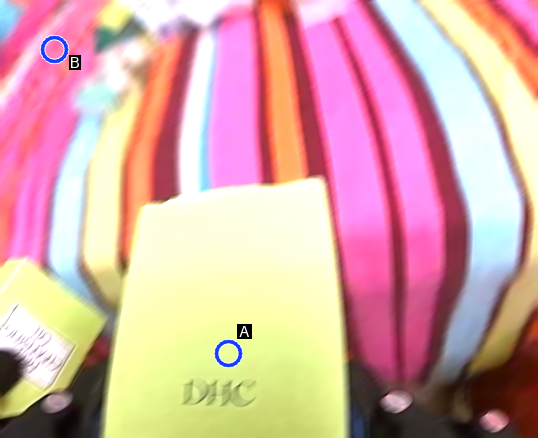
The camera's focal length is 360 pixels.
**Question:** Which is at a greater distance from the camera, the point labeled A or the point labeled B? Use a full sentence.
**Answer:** When the point labeled A and the point labeled B are compared by camera distance, the farther is the point labeled B.

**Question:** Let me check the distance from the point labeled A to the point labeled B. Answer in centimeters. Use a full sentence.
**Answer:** The Euclidean distance from the point labeled A to the point labeled B measures 60.3 cm.

